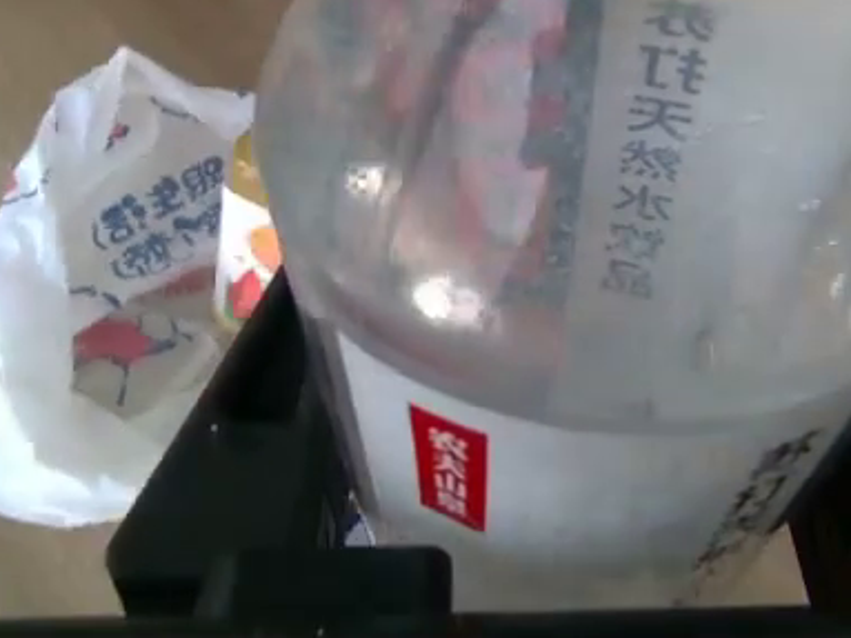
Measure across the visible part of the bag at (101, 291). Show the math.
Actual size ≈ 26.3 cm
Edges: (12, 517), (185, 83)
Size in pixels = sqrt((185 - 12)^2 + (517 - 83)^2) = 467 px
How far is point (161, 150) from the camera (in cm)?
47.7
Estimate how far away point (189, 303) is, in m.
0.487
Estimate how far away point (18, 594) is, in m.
0.341
